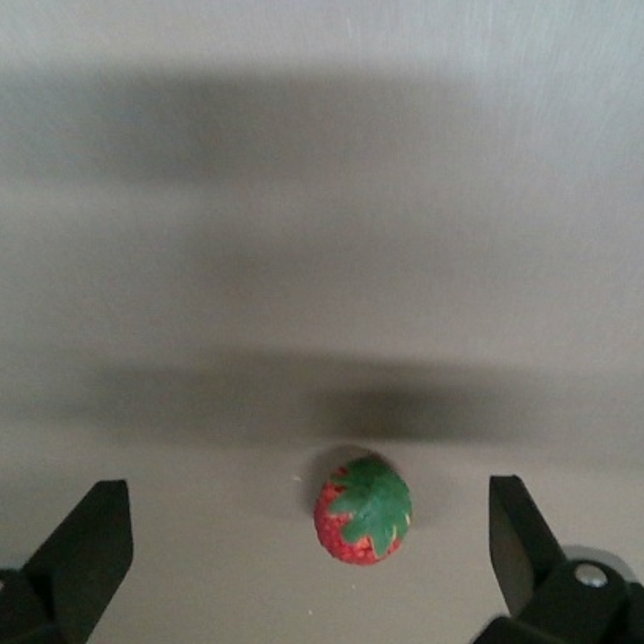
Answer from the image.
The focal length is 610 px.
the strawberry near <363, 505> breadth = 3.2 cm
the strawberry near <363, 505> distance to camera = 18.7 cm
